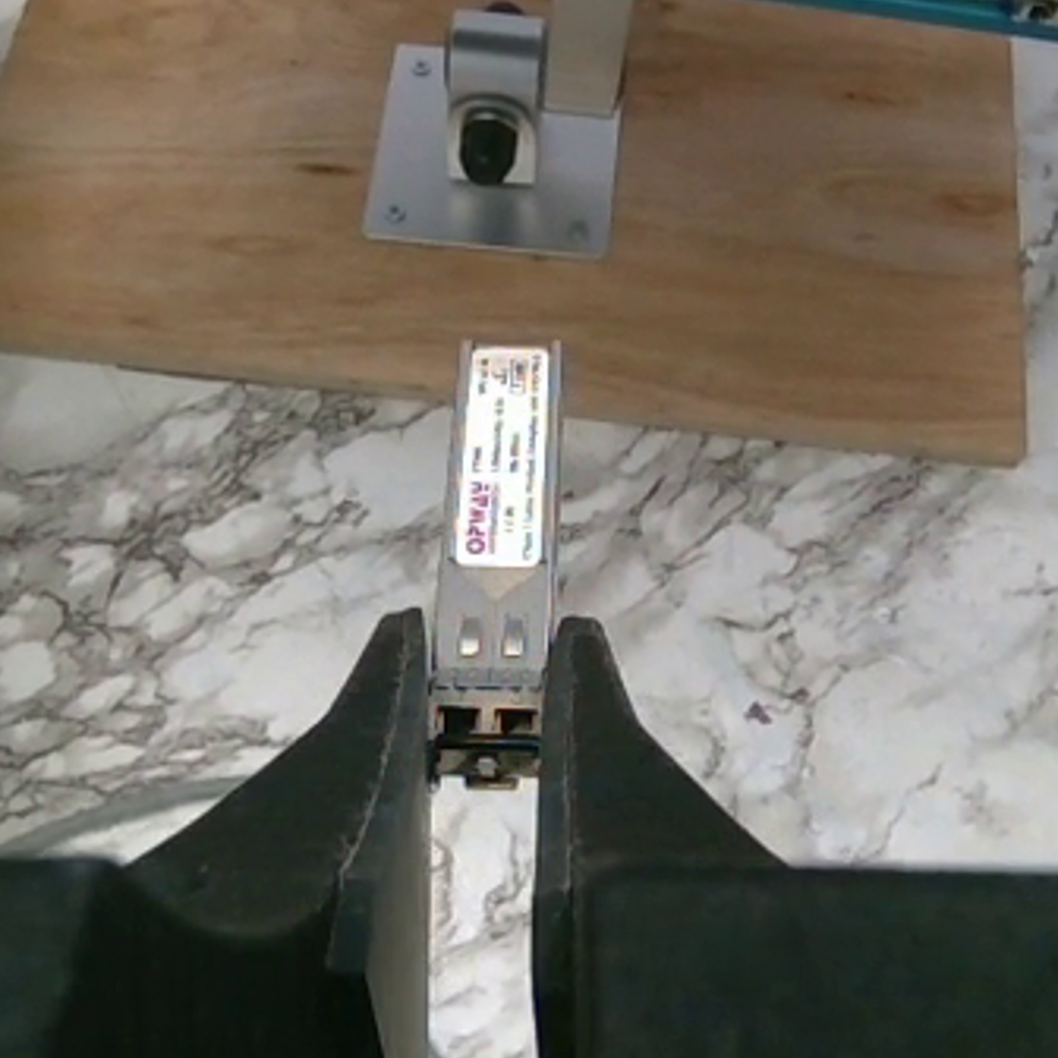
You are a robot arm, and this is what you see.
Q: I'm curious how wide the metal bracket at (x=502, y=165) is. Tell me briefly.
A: The real-world width of the metal bracket at (x=502, y=165) is close to 9.8 centimetres.
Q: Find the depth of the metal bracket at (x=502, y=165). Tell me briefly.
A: The metal bracket at (x=502, y=165) has a depth from the camera of 47.5 centimetres.
